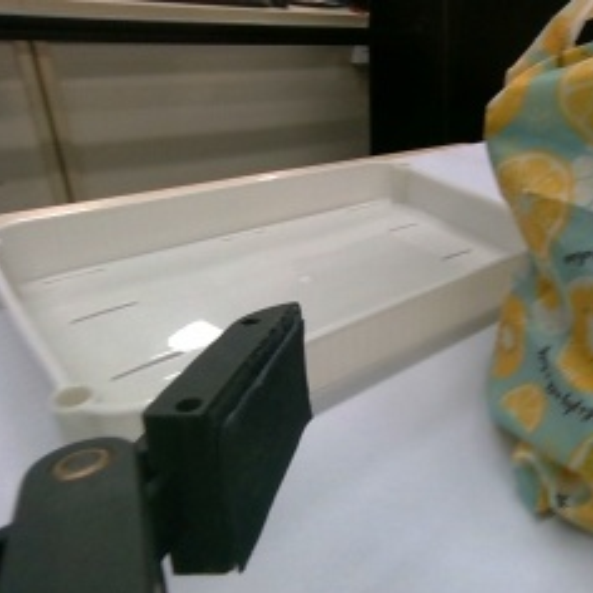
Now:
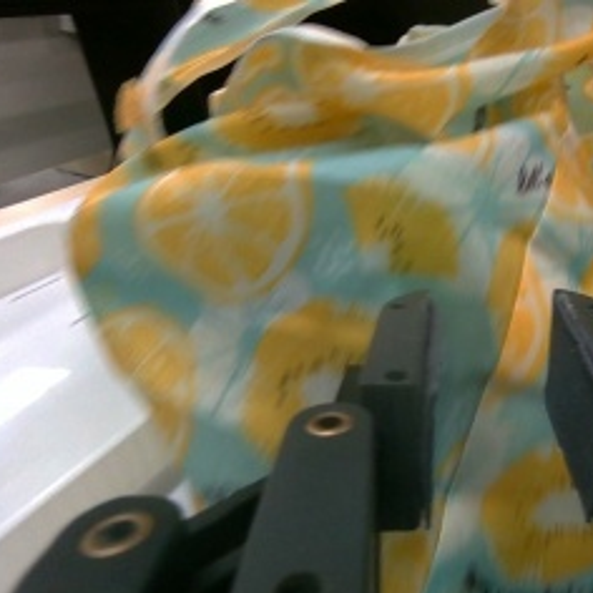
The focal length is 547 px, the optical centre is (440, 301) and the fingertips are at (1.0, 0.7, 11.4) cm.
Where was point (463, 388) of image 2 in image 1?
out of view
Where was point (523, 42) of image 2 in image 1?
out of view
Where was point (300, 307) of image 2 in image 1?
out of view
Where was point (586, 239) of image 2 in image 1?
out of view
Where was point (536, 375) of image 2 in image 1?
out of view
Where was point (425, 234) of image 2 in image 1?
out of view
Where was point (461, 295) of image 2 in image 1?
out of view
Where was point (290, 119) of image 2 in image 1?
out of view
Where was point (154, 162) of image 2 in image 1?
[559, 63]
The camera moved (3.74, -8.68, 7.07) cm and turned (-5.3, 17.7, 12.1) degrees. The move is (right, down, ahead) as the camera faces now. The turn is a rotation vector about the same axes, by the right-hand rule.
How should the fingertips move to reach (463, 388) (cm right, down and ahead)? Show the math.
In image 1: out of view, so can't triangulate
Depth ≈ 12.9 cm
Right of the camera = (x − centre x) × depth ÷ focal length = (463 − 440) × 12.9 ÷ 547 = 0.5 cm
Down from the camera = (y − centre y) × depth ÷ focal length = (388 − 301) × 12.9 ÷ 547 = 2.1 cm
Offset = (right, down, depth) − fingertips = (0.5, 2.1, 12.9) − (1.0, 0.7, 11.4) = (-0.5, 1.4, 1.5) cm
Would the fingertips close on that exact spot? maybe
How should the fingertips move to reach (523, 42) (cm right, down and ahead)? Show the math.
In image 1: out of view, so can't triangulate
Depth ≈ 14.1 cm
Right of the camera = (x − centre x) × depth ÷ focal length = (523 − 440) × 14.1 ÷ 547 = 2.1 cm
Down from the camera = (y − centre y) × depth ÷ focal length = (42 − 301) × 14.1 ÷ 547 = -6.7 cm
Offset = (right, down, depth) − fingertips = (2.1, -6.7, 14.1) − (1.0, 0.7, 11.4) = (1.1, -7.4, 2.7) cm
Would the fingertips close on that exact spot? no
